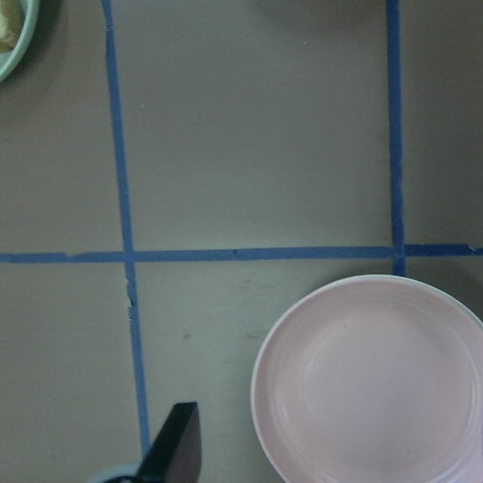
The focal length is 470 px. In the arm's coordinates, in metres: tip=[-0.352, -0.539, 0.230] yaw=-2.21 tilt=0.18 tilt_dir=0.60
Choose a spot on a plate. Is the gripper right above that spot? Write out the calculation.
Plate: at (376, 372)
Going straight down, the gripper lands at: (366, 298)
Offset right in the picture ≈ 0.007 m
Offset up in the picture ≈ -0.066 m
Picture right, in the arm's axes = (cos(yaw), sin(yaw)) = (cos(-2.21), sin(-2.21)) = (-0.597, -0.803)
Picture up, in the arm's axes = (-sin(yaw), cos(yaw)) = (0.803, -0.597)
Move = offset right * picture right + offset up * picture up = 0.007 * (-0.597, -0.803) + (-0.066) * (0.803, -0.597) = (-0.057, 0.034) m
Target = tip + move = (-0.352, -0.539) + (-0.057, 0.034) = (-0.409, -0.505) m
Length of the move = sqrt((-0.057)^2 + 0.034^2) = 0.066 m
Lined up (within 0.02 m)? 0.066 >= 0.02, so no
